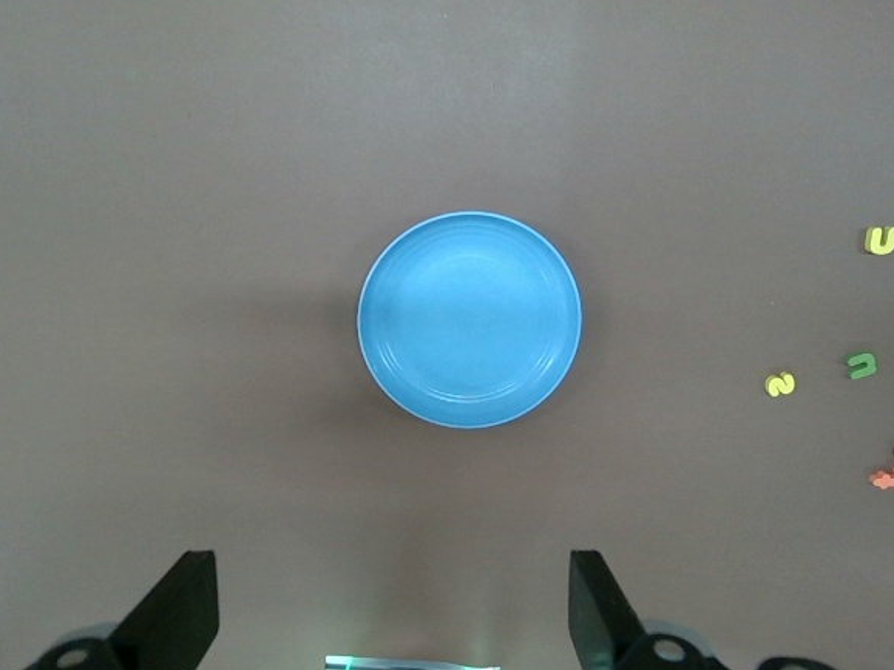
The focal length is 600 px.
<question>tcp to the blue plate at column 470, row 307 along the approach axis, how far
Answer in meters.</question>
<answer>0.383 m</answer>
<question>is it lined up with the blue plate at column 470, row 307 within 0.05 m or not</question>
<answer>no</answer>
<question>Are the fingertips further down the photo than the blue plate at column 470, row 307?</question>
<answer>yes</answer>
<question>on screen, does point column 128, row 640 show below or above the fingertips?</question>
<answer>below</answer>
